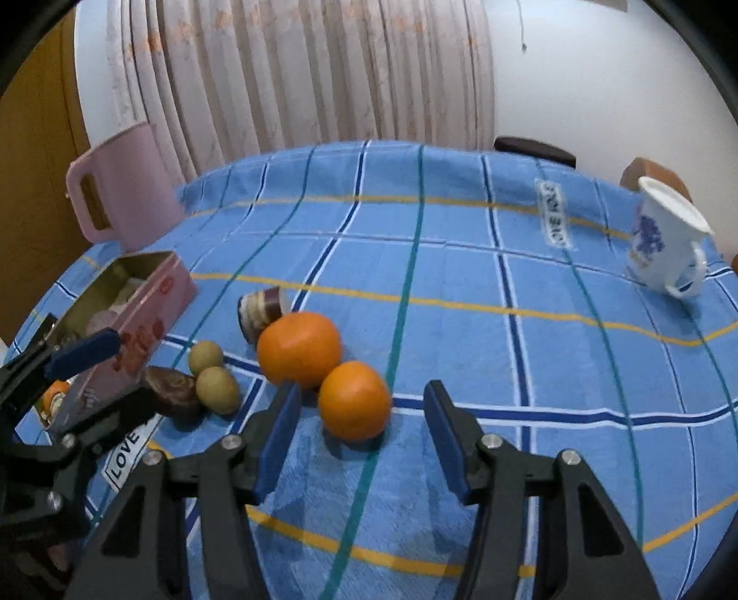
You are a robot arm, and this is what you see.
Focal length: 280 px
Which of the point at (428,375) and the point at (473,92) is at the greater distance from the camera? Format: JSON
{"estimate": "point at (473,92)"}
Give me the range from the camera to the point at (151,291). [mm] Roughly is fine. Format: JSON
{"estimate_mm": 185}
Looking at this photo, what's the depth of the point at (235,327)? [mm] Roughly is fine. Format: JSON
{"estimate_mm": 196}
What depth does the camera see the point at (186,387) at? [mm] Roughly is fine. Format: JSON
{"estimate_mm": 140}
